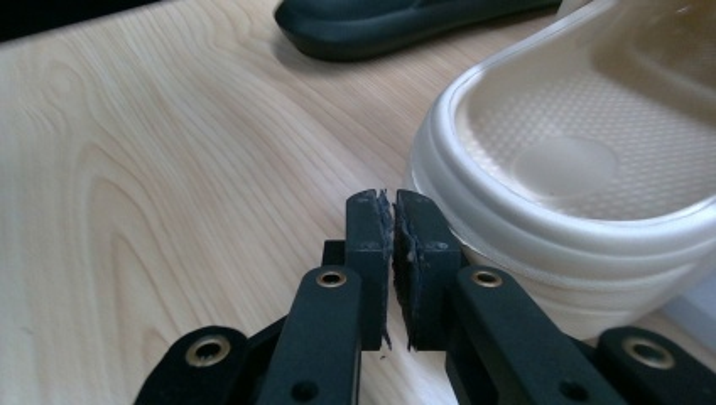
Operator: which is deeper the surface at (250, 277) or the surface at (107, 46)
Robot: The surface at (107, 46)
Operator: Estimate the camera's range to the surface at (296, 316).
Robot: 6.1 cm
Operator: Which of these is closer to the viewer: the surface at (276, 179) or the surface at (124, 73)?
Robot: The surface at (276, 179)
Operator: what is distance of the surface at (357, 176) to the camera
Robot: 17.2 cm
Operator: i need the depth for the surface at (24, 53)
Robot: 25.0 cm
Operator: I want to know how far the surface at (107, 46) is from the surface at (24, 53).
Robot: 5.4 cm
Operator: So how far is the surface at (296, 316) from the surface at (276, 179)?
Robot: 11.9 cm
